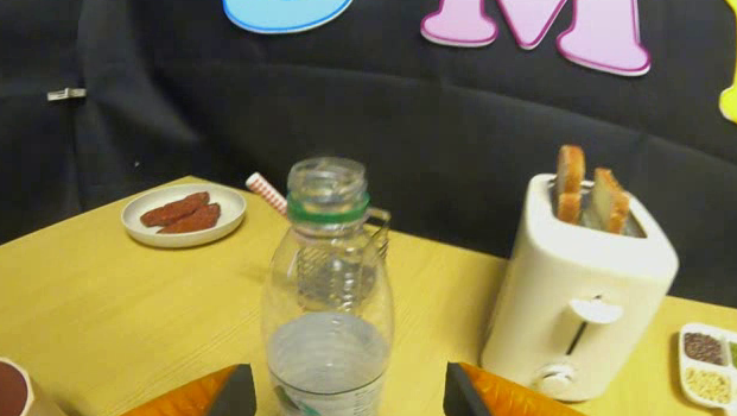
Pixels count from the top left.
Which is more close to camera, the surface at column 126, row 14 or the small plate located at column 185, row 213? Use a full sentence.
In the depth comparison of the surface at column 126, row 14 and the small plate located at column 185, row 213, the closer one is the small plate located at column 185, row 213.
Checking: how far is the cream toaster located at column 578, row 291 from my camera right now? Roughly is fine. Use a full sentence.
The cream toaster located at column 578, row 291 sits 9 inches from the camera.
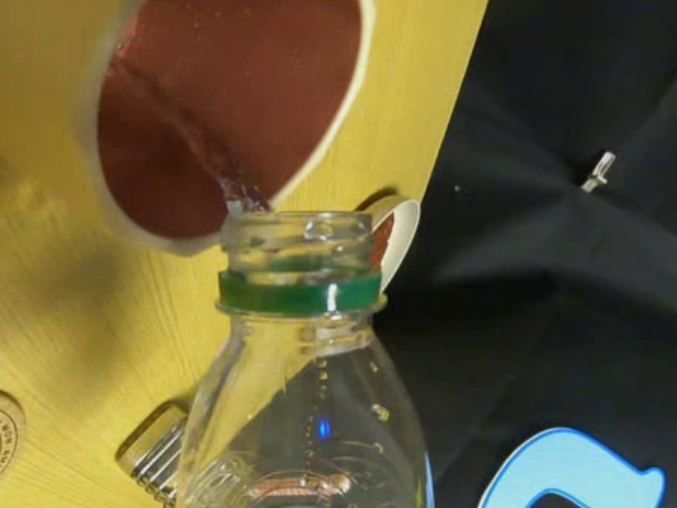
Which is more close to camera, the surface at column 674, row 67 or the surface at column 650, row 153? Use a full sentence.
In the depth comparison of the surface at column 674, row 67 and the surface at column 650, row 153, the closer one is the surface at column 674, row 67.
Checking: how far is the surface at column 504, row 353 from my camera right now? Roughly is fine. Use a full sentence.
The surface at column 504, row 353 sits 29 inches from the camera.
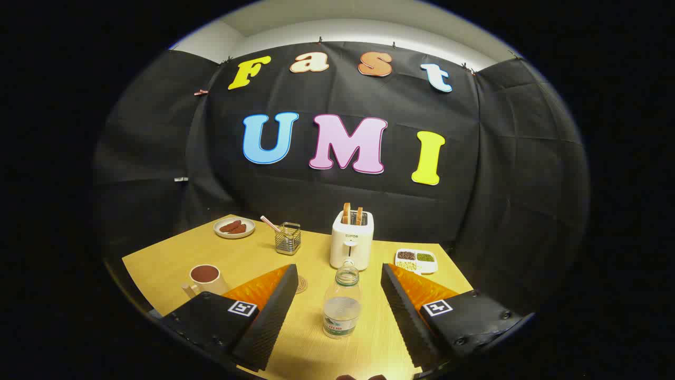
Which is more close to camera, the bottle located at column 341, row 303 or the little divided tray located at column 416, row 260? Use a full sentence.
In the depth comparison of the bottle located at column 341, row 303 and the little divided tray located at column 416, row 260, the closer one is the bottle.
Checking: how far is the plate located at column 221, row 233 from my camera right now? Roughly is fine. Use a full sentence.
The plate located at column 221, row 233 sits 23 inches from the camera.
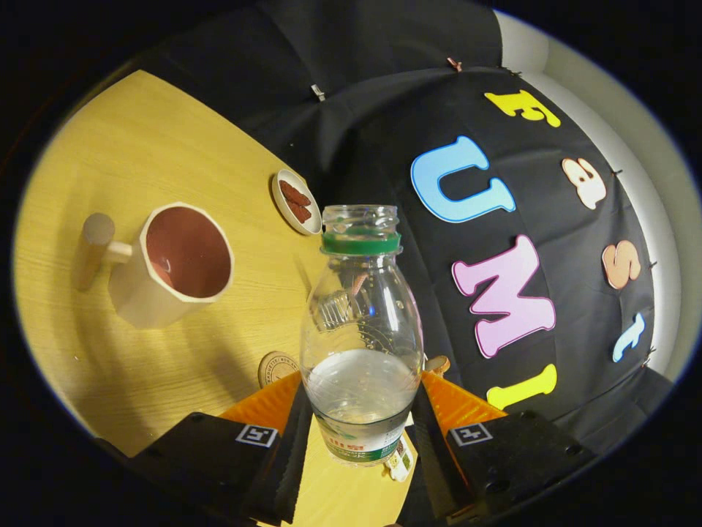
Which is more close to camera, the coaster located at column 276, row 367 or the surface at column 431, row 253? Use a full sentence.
In the depth comparison of the coaster located at column 276, row 367 and the surface at column 431, row 253, the closer one is the coaster located at column 276, row 367.
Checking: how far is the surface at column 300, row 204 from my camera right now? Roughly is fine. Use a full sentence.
The surface at column 300, row 204 sits 25 inches from the camera.
